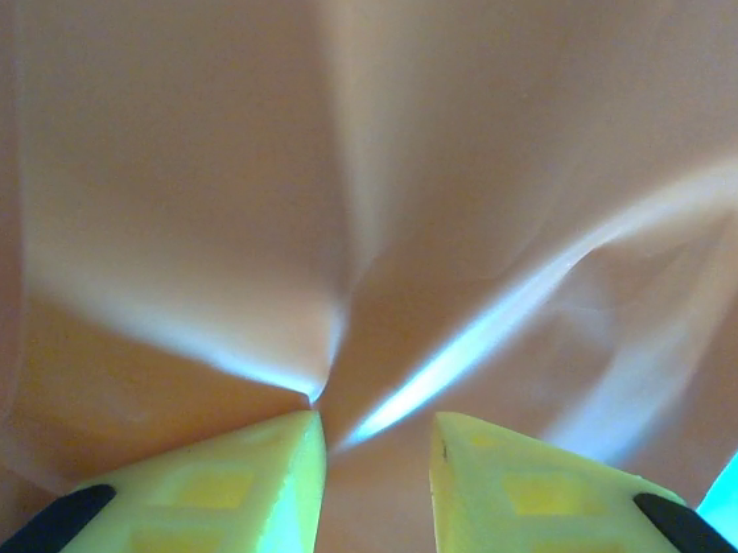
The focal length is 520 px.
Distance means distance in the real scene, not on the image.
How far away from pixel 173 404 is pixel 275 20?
0.181ft

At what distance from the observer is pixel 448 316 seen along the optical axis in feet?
0.313

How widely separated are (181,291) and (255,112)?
0.089 ft

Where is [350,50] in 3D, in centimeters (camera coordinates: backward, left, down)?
(-7.3, 0.3, -3.2)

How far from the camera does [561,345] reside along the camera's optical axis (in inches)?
4.53

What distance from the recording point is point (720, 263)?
0.426 ft

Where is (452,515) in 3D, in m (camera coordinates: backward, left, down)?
(-0.073, -0.012, 0.034)

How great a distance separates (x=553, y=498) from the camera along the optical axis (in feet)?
0.232

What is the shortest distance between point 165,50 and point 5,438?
0.054 metres

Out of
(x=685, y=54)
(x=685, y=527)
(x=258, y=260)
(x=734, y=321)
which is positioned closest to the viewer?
(x=685, y=527)

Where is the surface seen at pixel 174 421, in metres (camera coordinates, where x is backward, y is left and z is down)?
(-0.075, 0.028, 0.021)

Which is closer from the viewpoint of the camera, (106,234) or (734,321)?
(106,234)

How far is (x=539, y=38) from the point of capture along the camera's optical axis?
86 millimetres

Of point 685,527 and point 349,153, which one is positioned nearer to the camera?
point 685,527

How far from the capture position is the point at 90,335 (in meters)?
0.068

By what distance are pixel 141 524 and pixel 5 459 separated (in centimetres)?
2.4

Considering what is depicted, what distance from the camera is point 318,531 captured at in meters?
0.097

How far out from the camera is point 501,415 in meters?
0.114

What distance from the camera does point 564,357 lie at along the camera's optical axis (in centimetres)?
11.7

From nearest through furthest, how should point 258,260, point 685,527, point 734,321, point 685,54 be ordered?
point 685,527
point 258,260
point 685,54
point 734,321

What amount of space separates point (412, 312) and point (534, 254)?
0.095 feet

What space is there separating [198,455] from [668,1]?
0.113 metres

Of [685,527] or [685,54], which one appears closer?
[685,527]
